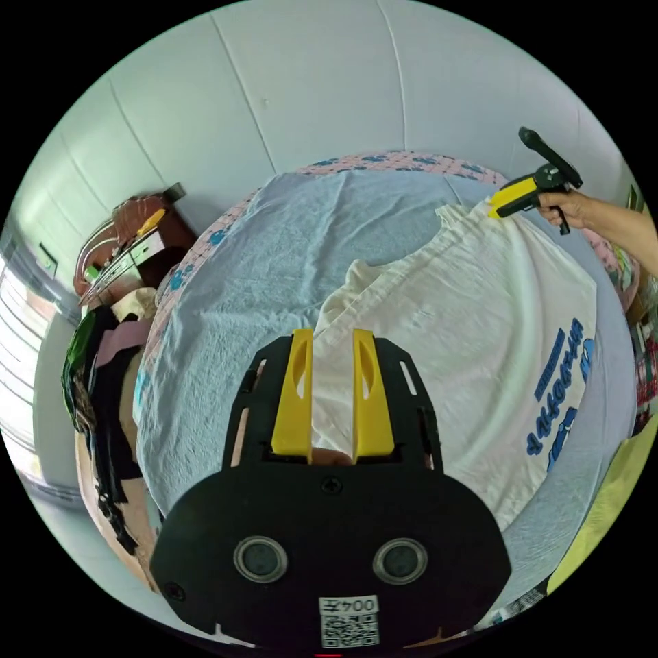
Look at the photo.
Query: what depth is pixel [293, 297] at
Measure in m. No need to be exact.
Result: about 0.27 metres
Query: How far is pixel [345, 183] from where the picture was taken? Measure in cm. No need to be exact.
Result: about 40 centimetres
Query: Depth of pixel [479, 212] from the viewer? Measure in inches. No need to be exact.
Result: about 11 inches
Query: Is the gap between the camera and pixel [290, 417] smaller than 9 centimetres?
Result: yes
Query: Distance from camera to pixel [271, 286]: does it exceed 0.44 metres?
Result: no
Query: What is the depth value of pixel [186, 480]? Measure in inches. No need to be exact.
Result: about 7 inches
